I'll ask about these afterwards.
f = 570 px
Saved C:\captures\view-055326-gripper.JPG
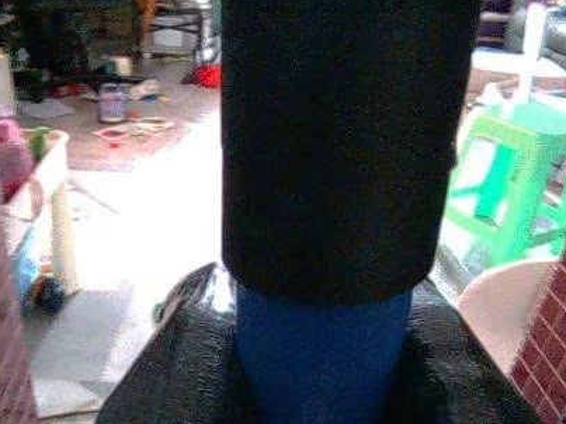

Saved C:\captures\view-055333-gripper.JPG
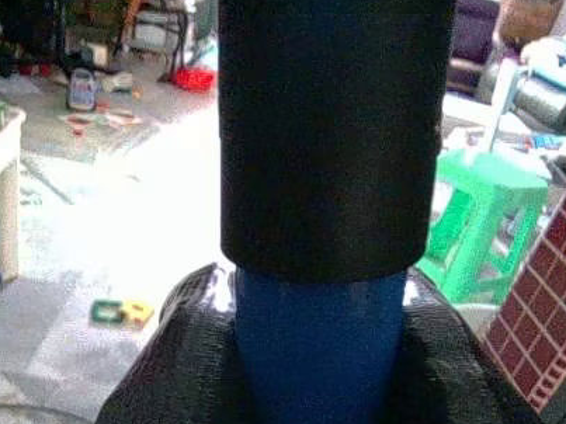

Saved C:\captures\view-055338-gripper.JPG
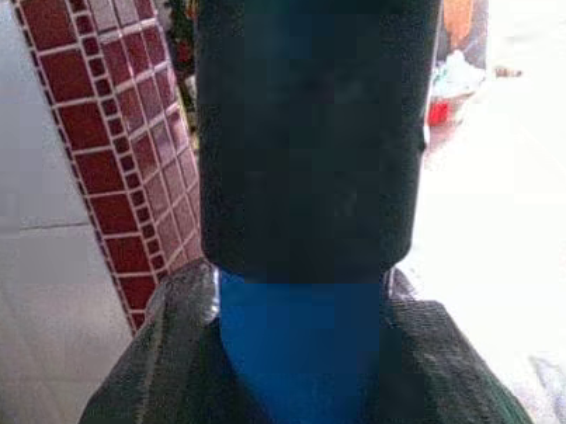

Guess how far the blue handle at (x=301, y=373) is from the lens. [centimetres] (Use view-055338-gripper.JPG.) Depth: 6.4 cm.
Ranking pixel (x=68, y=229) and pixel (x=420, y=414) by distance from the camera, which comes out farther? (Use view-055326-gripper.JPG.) Pixel (x=68, y=229), it's more distant.
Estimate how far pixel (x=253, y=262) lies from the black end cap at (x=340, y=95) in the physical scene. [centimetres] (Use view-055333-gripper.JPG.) approx 2.0 cm
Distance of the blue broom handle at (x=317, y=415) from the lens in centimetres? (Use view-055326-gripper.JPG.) Maybe 6.6 cm.
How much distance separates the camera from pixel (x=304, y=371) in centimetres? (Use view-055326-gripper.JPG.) 6.3 cm, roughly.
